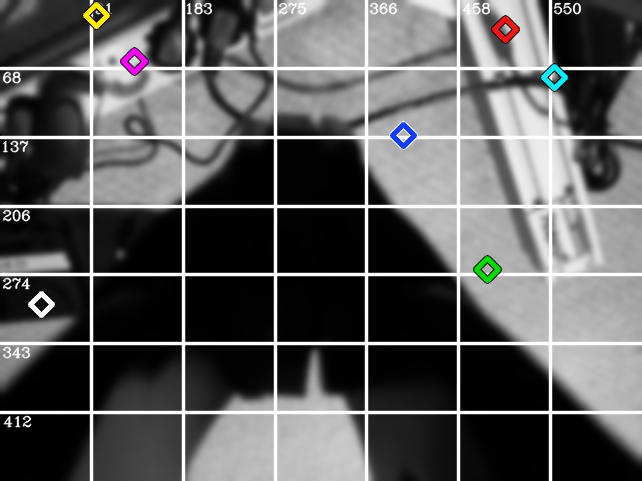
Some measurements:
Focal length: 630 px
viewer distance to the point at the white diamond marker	62 cm
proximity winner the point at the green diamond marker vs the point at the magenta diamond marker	The point at the magenta diamond marker
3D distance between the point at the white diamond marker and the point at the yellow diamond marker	29 cm
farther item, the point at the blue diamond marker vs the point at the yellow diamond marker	The point at the blue diamond marker
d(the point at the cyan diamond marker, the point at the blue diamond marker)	15 cm
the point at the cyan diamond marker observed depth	54 cm
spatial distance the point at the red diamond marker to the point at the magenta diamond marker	30 cm
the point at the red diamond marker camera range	51 cm
